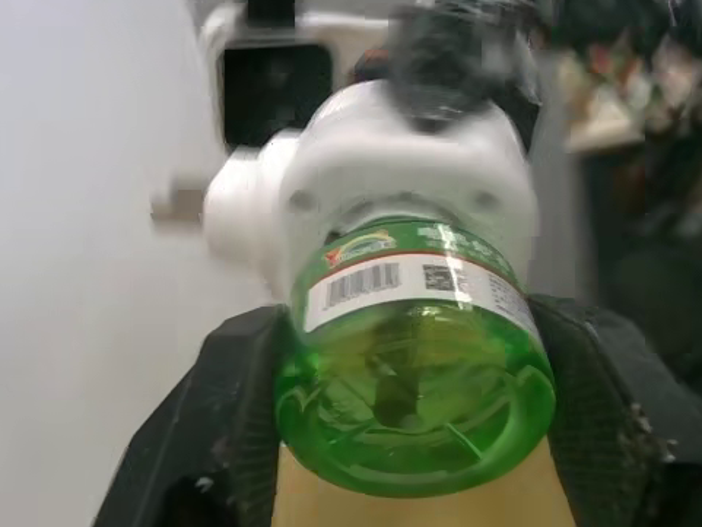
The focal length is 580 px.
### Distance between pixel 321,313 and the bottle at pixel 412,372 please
That's roughly 16mm.

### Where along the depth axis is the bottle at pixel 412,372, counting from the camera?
Depth: 83mm.

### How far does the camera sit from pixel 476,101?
Maybe 124mm.

